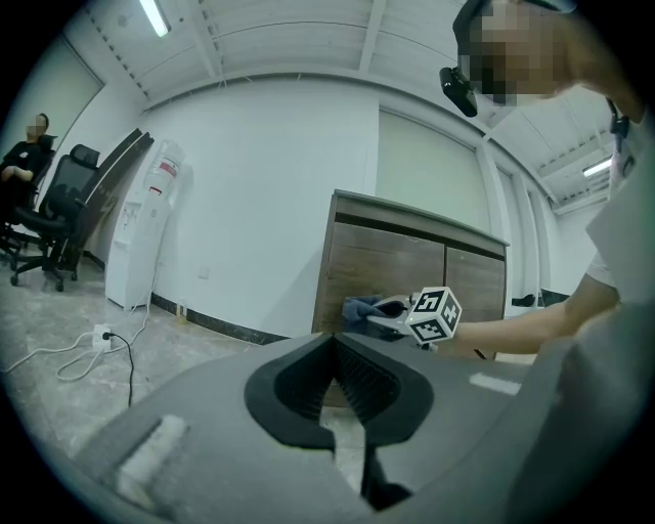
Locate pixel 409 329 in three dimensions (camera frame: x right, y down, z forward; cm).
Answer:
(14.7, 12.9, 24.6)

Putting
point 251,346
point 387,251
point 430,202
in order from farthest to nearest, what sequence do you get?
point 430,202 → point 251,346 → point 387,251

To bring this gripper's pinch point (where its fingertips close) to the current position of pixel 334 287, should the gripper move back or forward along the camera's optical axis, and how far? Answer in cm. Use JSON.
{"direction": "forward", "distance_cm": 27.6}

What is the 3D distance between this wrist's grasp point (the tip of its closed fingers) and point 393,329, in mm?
248

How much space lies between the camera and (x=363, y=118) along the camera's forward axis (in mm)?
1103

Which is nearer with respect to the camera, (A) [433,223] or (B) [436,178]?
(A) [433,223]

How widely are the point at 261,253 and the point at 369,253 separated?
2.405ft

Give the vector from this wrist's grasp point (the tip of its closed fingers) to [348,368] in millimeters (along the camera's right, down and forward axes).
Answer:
(5, 19, -22)

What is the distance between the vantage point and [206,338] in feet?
2.349

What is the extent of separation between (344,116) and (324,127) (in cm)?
25.5

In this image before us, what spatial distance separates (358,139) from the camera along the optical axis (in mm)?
1063

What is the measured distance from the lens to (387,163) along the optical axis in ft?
4.135

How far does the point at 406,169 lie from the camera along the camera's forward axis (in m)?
1.263

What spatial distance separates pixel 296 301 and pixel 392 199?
44.27 inches

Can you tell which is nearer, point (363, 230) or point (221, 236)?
point (363, 230)

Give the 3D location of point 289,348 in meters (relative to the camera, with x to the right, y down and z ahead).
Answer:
(-0.024, 0.055, 0.085)

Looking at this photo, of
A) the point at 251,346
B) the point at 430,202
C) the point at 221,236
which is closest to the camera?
the point at 251,346

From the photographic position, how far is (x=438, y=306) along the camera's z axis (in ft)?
0.710

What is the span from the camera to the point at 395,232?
42.5cm

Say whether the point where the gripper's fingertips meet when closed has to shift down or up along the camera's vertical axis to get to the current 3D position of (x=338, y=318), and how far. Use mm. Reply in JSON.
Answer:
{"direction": "down", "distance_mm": 102}

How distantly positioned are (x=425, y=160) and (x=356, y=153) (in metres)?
0.847

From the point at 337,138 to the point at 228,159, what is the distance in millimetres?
878

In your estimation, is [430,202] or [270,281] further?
[430,202]

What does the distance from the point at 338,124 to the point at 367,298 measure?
142.4 centimetres

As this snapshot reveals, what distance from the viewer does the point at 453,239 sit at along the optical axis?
42.9cm

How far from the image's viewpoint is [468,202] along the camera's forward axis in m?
1.267

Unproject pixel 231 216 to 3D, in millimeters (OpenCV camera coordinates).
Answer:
(-653, -280, 924)
